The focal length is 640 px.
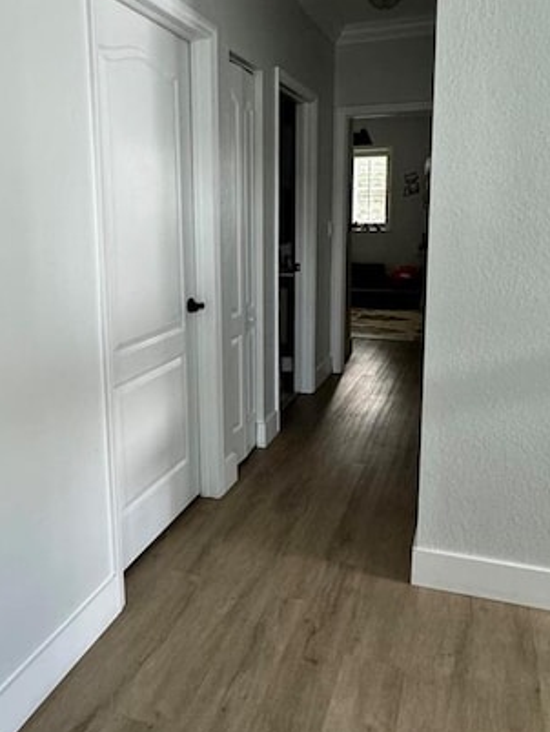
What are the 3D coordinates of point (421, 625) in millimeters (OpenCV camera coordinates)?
(459, 813, 2146)

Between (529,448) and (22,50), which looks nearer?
(22,50)

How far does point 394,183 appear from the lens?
903 centimetres

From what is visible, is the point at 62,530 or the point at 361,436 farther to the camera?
the point at 361,436

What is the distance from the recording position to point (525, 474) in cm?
217

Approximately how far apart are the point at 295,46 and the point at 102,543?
3.04 meters

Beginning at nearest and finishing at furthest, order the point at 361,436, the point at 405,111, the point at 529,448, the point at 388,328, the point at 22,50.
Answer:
1. the point at 22,50
2. the point at 529,448
3. the point at 361,436
4. the point at 405,111
5. the point at 388,328

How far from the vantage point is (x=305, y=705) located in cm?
181

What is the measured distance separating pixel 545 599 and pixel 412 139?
7.77m

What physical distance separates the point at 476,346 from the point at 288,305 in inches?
97.6

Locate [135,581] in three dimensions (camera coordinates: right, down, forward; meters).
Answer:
(-0.51, 0.76, 2.35)

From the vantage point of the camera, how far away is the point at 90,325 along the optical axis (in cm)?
186

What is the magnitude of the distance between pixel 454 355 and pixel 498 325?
0.56 feet

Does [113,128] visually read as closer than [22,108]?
No

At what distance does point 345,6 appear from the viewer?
406 centimetres

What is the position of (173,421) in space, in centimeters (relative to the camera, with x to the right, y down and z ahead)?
(-42, 22, 266)

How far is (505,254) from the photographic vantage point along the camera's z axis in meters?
2.03

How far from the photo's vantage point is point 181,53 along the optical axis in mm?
2394

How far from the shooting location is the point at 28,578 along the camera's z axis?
1688 mm

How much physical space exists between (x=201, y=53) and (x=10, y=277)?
1443mm

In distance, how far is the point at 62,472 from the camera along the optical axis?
5.92 ft

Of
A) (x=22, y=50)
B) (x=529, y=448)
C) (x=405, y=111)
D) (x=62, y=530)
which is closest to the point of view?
(x=22, y=50)

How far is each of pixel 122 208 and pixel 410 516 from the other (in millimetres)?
1764
